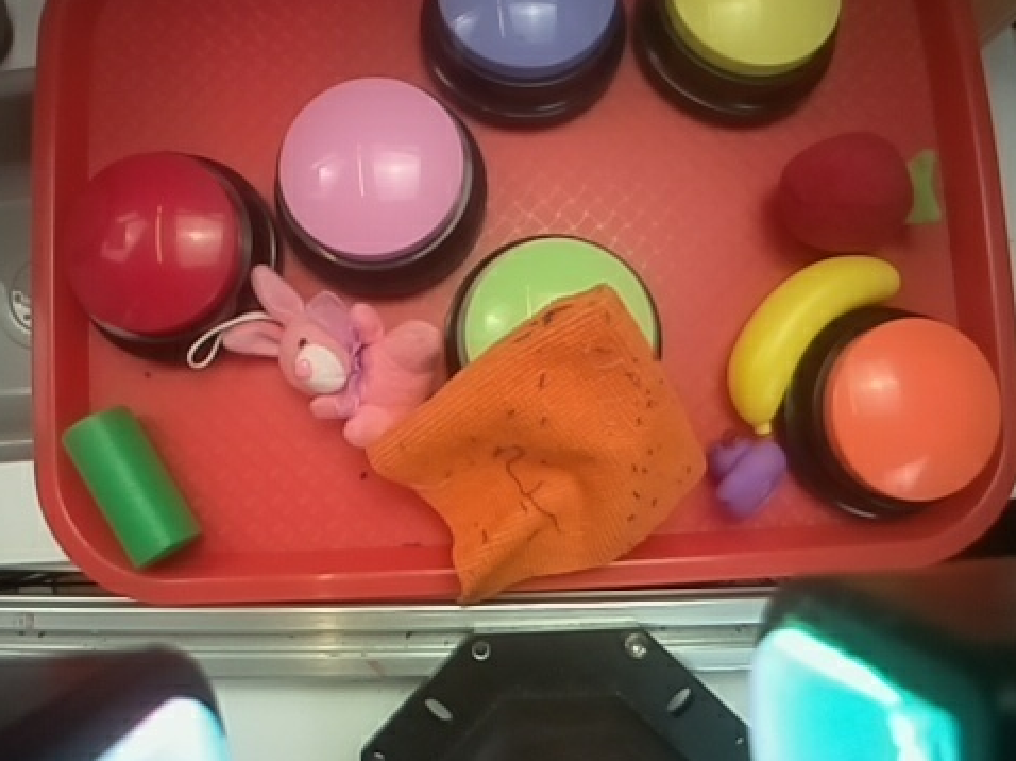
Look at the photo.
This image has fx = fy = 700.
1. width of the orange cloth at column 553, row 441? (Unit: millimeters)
97 mm
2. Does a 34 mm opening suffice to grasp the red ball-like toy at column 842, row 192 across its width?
no
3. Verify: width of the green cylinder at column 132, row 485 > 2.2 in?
no
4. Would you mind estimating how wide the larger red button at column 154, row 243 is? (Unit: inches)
3.0 in
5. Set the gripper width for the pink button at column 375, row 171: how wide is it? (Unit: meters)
0.074 m
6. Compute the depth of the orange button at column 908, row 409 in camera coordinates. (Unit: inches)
10.2 in
